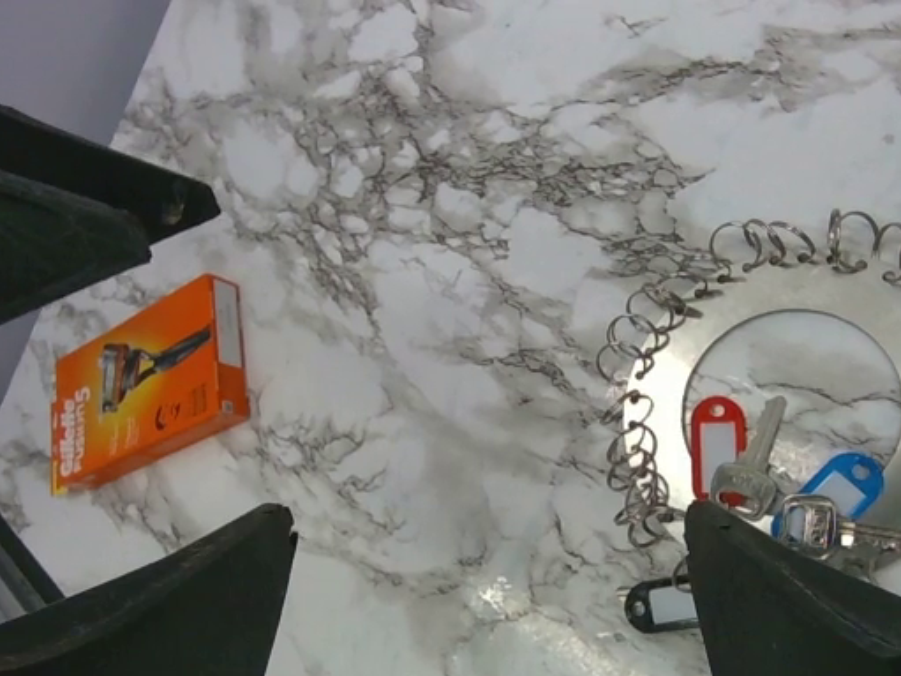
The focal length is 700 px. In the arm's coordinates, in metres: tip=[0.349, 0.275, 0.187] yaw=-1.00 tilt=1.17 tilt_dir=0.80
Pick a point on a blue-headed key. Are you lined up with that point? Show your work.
Blue-headed key: at (843, 480)
Spot straight below the gripper: (691, 556)
Error right in the image: about 0.063 m
Error up in the image: about 0.026 m
Image right, in the arm's axes = (cos(yaw), sin(yaw)) = (cos(-1.00), sin(-1.00)) = (0.540, -0.841)
Image up, in the arm's axes = (-sin(yaw), cos(yaw)) = (0.841, 0.540)
Move = error right * image right + error up * image up = 0.063 * (0.540, -0.841) + 0.026 * (0.841, 0.540) = (0.056, -0.039) m
Goal = tip + move = (0.349, 0.275) + (0.056, -0.039) = (0.405, 0.236) m
Distance to move = sqrt(0.056^2 + (-0.039)^2) = 0.068 m
Lined up (within 0.02 m)? 0.068 >= 0.02, so no
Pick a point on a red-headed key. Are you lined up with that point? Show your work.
Red-headed key: at (714, 435)
Spot straight below the gripper: (691, 556)
Error right in the image: about 0.015 m
Error up in the image: about 0.051 m
Image right, in the arm's axes = (cos(yaw), sin(yaw)) = (cos(-1.00), sin(-1.00)) = (0.540, -0.841)
Image up, in the arm's axes = (-sin(yaw), cos(yaw)) = (0.841, 0.540)
Move = error right * image right + error up * image up = 0.015 * (0.540, -0.841) + 0.051 * (0.841, 0.540) = (0.051, 0.015) m
Goal = tip + move = (0.349, 0.275) + (0.051, 0.015) = (0.400, 0.290) m
Distance to move = sqrt(0.051^2 + 0.015^2) = 0.053 m
Lined up (within 0.02 m)? 0.053 >= 0.02, so no
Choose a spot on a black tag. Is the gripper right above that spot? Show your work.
Black tag: at (658, 606)
Spot straight below the gripper: (691, 556)
Error right in the image: about -0.015 m
Error up in the image: about -0.020 m
Image right, in the arm's axes = (cos(yaw), sin(yaw)) = (cos(-1.00), sin(-1.00)) = (0.540, -0.841)
Image up, in the arm's axes = (-sin(yaw), cos(yaw)) = (0.841, 0.540)
Move = error right * image right + error up * image up = -0.015 * (0.540, -0.841) + (-0.020) * (0.841, 0.540) = (-0.025, 0.002) m
Goal = tip + move = (0.349, 0.275) + (-0.025, 0.002) = (0.324, 0.277) m
Distance to move = sqrt((-0.025)^2 + 0.002^2) = 0.025 m
Lined up (within 0.02 m)? 0.025 >= 0.02, so no
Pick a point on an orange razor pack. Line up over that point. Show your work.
Orange razor pack: at (147, 380)
Spot straight below the gripper: (691, 556)
Error right in the image: about -0.352 m
Error up in the image: about 0.129 m
Image right, in the arm's axes = (cos(yaw), sin(yaw)) = (cos(-1.00), sin(-1.00)) = (0.540, -0.841)
Image up, in the arm's axes = (-sin(yaw), cos(yaw)) = (0.841, 0.540)
Move = error right * image right + error up * image up = -0.352 * (0.540, -0.841) + 0.129 * (0.841, 0.540) = (-0.082, 0.366) m
Goal = tip + move = (0.349, 0.275) + (-0.082, 0.366) = (0.267, 0.641) m
Distance to move = sqrt((-0.082)^2 + 0.366^2) = 0.375 m
Lined up before moving (within 0.02 m)? 0.375 >= 0.02, so no
